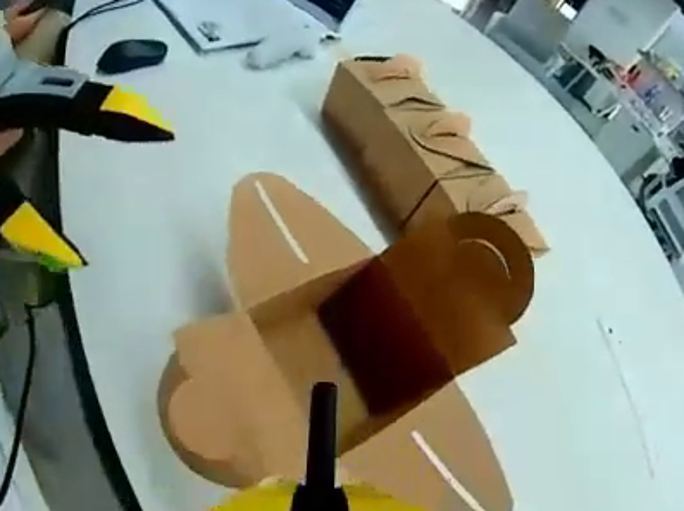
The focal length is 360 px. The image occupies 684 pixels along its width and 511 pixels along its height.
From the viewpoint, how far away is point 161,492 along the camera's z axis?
18.6 cm

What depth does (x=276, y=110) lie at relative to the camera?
42.0 cm

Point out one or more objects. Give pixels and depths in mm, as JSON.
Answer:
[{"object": "thin black pen", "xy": [317, 451], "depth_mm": 111}, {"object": "opened box", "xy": [340, 351], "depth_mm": 280}]

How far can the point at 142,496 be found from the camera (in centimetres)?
17.9

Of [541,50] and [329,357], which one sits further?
[541,50]

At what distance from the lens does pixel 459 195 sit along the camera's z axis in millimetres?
306

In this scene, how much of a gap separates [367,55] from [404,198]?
0.35m

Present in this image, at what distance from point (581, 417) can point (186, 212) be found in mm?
489

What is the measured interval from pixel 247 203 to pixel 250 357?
105 mm

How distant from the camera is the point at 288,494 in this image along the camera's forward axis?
0.283ft

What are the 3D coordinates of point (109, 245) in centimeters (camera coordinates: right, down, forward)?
(-19.9, -1.6, 26.8)

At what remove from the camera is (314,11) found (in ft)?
1.89

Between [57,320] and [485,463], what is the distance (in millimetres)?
439

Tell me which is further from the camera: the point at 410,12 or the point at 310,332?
the point at 410,12

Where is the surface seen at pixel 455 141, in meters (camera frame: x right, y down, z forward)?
(0.115, -0.118, 0.345)

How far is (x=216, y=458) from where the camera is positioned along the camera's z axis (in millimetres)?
134

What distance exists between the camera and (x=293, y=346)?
0.27m

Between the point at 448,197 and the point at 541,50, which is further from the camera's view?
the point at 541,50
